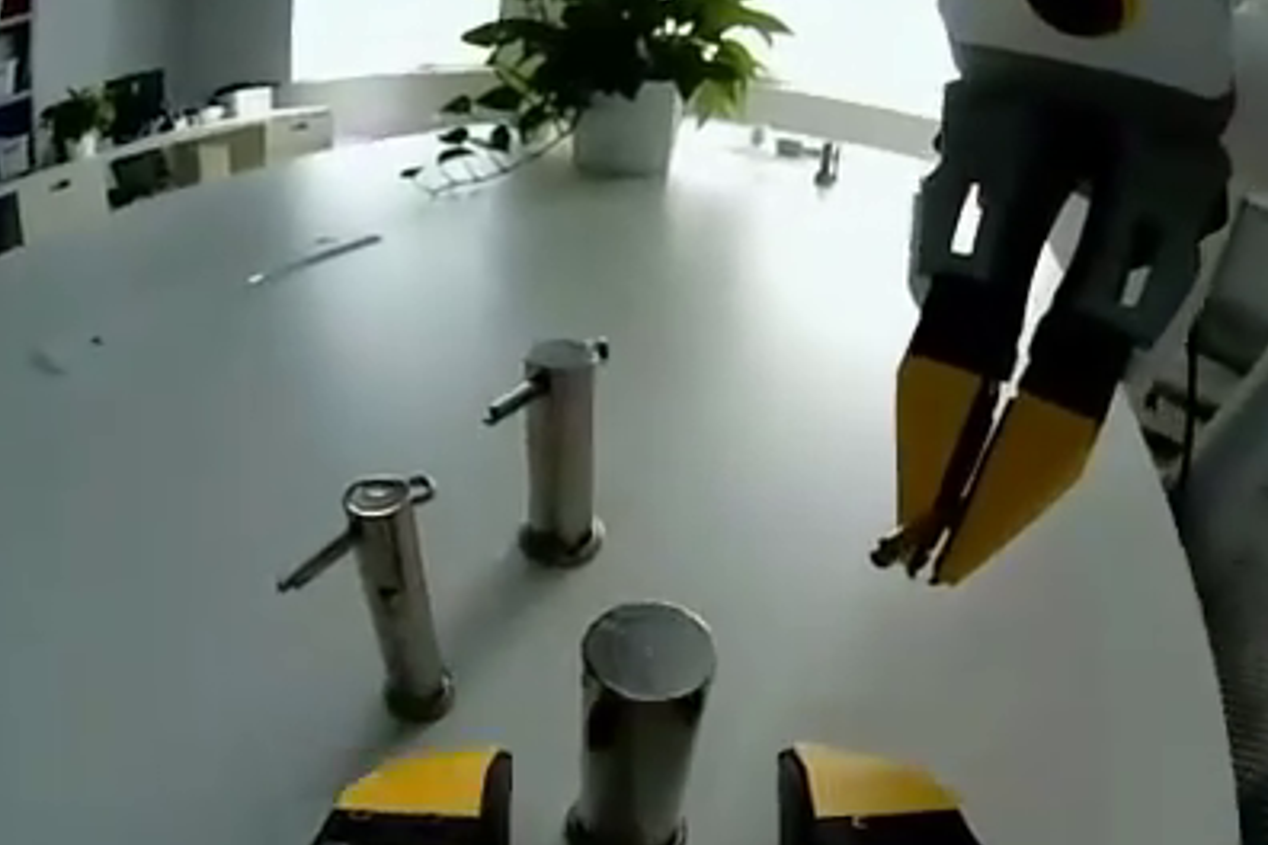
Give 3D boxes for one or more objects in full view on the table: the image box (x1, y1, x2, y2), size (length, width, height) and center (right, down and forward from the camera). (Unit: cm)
metal cylinder: [279, 474, 451, 720], [3.4, 1.3, 6.4], [-5.6, 4.3, 13.6] cm

